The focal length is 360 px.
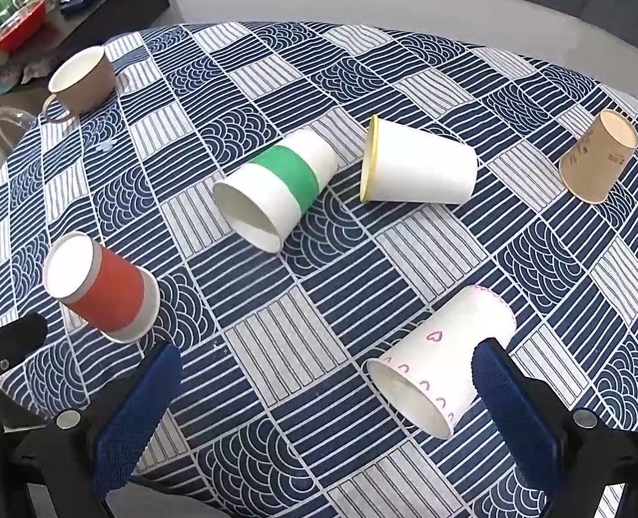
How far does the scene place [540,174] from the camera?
32.0cm

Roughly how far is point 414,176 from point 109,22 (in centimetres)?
71.9

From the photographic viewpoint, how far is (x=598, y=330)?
249mm

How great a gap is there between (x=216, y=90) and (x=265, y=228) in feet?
0.71

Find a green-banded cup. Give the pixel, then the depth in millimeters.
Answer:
(279, 189), 259 millimeters

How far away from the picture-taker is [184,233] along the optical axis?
1.055 ft

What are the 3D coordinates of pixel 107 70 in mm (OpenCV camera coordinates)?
(-301, -262, 396)

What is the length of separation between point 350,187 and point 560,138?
26.5cm

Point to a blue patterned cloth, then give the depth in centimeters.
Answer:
(382, 274), 29.1 centimeters

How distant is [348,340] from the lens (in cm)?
27.1

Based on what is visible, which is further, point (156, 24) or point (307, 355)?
point (156, 24)

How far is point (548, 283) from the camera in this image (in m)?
0.27

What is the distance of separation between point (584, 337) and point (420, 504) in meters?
0.20

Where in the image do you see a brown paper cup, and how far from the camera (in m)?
(600,157), 0.255 m

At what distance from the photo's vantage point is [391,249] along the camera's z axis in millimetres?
299

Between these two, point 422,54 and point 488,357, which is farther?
point 422,54

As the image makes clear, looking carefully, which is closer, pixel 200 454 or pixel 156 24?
pixel 200 454

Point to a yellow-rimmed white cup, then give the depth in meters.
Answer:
[420, 171], 0.268 meters

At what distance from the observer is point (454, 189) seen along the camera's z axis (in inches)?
10.87

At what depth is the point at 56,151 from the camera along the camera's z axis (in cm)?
39.6

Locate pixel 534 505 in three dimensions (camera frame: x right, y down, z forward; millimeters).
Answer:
(168, 197, 196)
